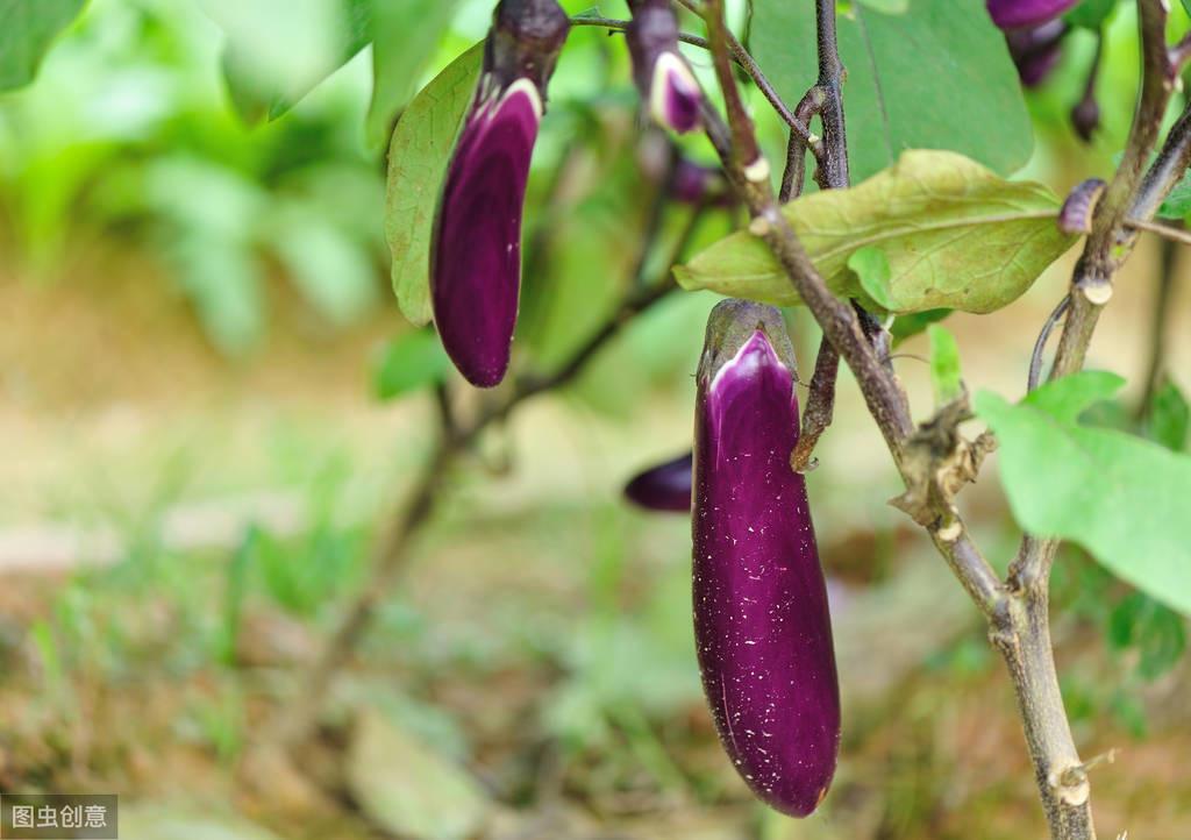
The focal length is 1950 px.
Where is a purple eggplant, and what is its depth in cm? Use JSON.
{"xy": [760, 569], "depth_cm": 76.5}
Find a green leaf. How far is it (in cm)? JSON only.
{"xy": [914, 236], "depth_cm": 72.7}
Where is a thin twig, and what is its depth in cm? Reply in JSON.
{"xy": [737, 59], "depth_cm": 74.9}
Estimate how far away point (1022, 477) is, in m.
0.643
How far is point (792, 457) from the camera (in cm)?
76.7
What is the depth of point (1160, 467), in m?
0.648
